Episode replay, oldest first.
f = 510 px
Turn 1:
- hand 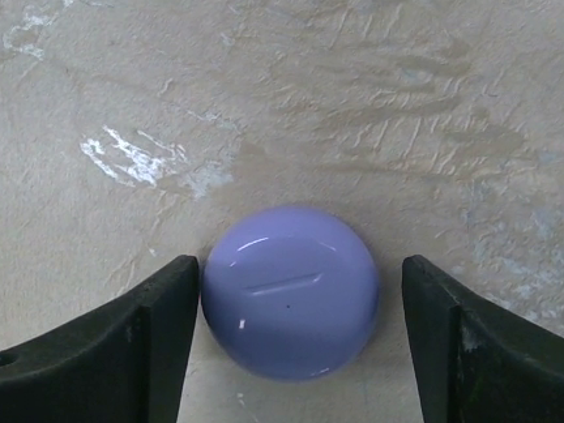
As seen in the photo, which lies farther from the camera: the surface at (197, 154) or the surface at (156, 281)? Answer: The surface at (197, 154).
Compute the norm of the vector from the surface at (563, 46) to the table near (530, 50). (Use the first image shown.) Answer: Approx. 0.9 centimetres.
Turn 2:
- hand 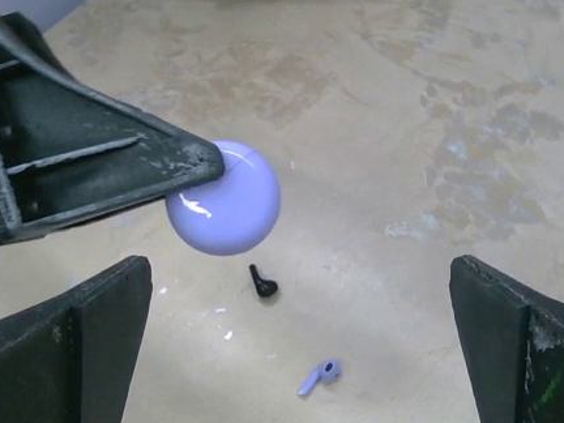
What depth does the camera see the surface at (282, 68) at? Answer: Approx. 51.9 centimetres.
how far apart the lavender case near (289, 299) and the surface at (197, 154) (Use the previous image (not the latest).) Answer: Approx. 5.1 centimetres.
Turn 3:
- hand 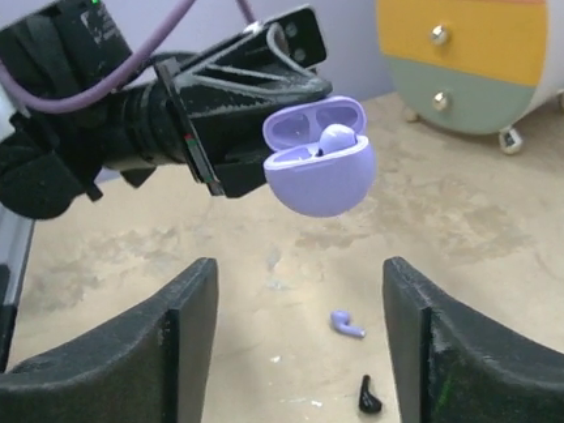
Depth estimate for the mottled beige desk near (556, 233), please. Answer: Approx. 46.1 centimetres.
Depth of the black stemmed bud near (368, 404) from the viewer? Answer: Approx. 34.9 centimetres.
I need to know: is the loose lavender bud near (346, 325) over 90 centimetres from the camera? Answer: No.
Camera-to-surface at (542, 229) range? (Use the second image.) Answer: Approx. 36.3 centimetres.
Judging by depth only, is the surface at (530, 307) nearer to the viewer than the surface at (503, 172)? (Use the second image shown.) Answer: Yes.
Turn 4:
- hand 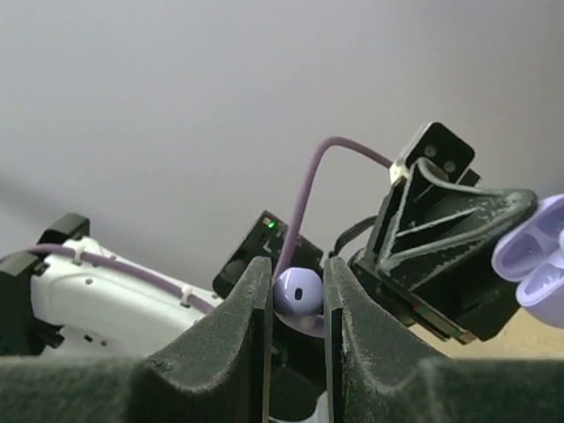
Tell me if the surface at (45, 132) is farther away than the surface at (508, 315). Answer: Yes.
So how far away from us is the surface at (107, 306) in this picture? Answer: Approx. 40.0 centimetres.
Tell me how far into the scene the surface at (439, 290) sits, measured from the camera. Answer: Approx. 26.1 centimetres.
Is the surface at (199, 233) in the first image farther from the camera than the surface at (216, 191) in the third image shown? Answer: No.
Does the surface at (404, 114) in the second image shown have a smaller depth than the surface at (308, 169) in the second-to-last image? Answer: No.
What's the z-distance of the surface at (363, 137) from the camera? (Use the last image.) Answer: Approx. 68.9 centimetres.
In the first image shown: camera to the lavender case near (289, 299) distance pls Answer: Approx. 13.3 centimetres.
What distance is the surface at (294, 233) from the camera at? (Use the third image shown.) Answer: Approx. 54.2 centimetres.
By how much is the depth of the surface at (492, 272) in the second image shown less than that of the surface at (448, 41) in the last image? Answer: 51.8 centimetres.
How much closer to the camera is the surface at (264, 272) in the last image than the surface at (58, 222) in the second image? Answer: 6.4 centimetres.
